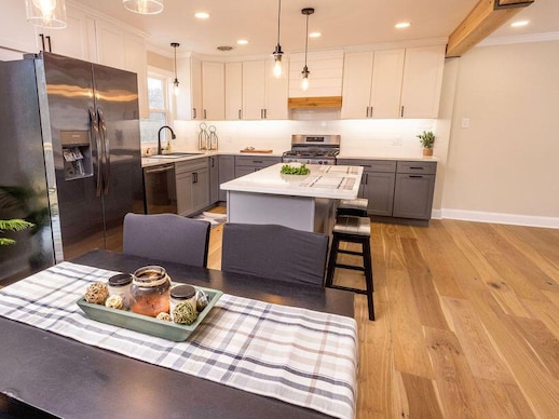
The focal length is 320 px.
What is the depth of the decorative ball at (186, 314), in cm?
86.1
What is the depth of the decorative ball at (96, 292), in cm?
96.9
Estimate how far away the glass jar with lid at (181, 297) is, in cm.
89.4
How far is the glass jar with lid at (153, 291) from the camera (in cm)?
91.9
